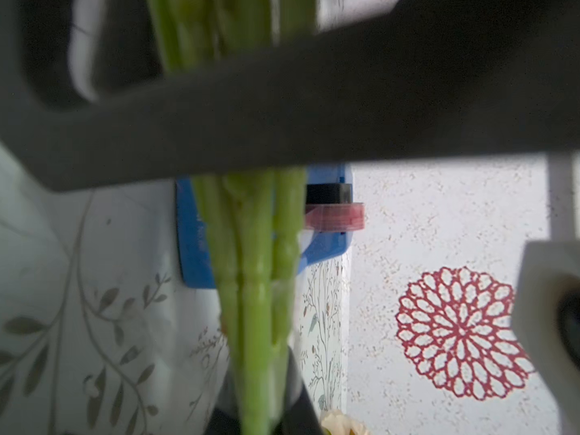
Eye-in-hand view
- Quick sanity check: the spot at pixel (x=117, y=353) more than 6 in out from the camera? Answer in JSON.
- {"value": false}
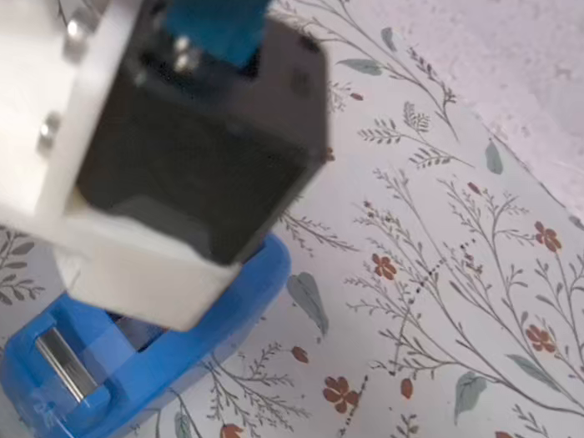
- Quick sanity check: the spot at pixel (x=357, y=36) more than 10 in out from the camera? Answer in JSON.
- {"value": true}
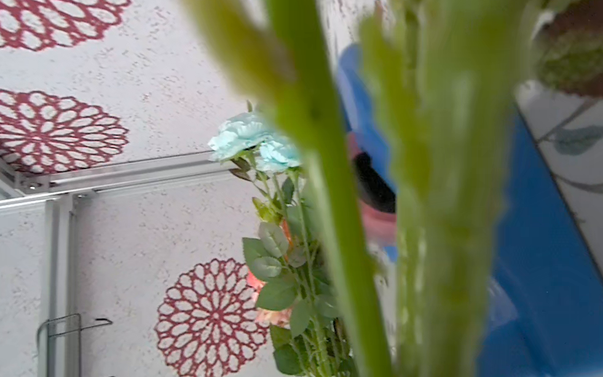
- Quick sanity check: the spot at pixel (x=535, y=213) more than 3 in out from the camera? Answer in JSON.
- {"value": true}
